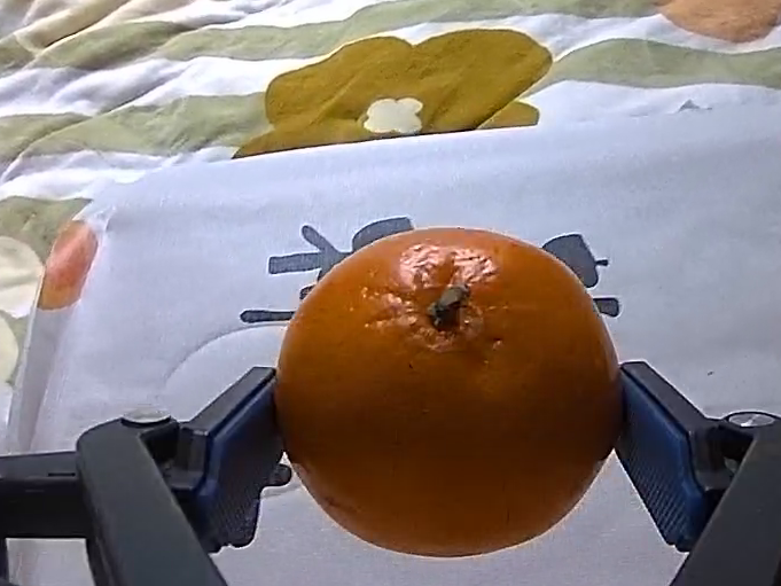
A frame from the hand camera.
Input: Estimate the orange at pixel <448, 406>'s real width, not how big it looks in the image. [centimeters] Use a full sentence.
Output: The real-world width of the orange at pixel <448, 406> is close to 5.4 cm.
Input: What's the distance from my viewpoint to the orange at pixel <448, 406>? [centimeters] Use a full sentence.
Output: The camera is separated from the orange at pixel <448, 406> by 12.1 cm.
